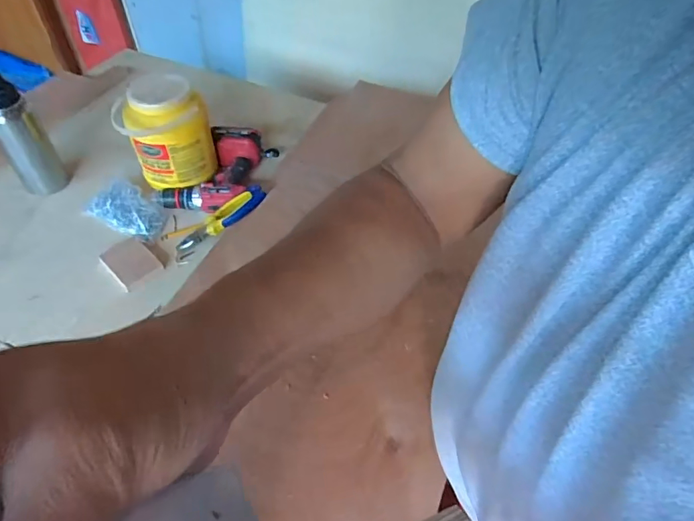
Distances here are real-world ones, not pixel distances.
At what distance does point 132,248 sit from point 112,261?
0.149 ft

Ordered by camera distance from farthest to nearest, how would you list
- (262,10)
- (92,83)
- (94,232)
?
(262,10), (92,83), (94,232)

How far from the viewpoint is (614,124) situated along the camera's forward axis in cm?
21.8

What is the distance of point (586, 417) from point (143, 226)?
0.89 m

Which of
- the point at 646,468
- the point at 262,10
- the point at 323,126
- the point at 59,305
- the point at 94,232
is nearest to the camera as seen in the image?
the point at 646,468

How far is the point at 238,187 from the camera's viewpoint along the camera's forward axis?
964 mm

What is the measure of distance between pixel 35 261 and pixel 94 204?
0.16 metres

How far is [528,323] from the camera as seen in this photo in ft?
0.98

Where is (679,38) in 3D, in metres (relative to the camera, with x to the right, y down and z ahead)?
(0.141, -0.094, 0.197)

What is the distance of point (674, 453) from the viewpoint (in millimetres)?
181

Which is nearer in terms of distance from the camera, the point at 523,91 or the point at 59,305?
the point at 523,91

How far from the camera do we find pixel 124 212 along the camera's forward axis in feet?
3.15

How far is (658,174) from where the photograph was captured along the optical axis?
206 millimetres

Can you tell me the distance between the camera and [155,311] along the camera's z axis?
0.85 metres

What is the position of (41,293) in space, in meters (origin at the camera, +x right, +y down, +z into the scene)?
(-0.564, 0.062, 0.866)

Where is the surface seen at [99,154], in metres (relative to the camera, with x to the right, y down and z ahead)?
(-0.602, -0.258, 1.144)

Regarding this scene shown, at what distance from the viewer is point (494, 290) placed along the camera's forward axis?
34.0 centimetres

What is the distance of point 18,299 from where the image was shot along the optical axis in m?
0.85

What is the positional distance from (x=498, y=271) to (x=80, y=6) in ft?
8.83

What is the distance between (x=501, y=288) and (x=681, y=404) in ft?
0.51

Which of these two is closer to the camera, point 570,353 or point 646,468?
point 646,468

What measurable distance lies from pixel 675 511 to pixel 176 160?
0.94 meters

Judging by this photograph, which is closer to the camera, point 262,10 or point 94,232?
point 94,232
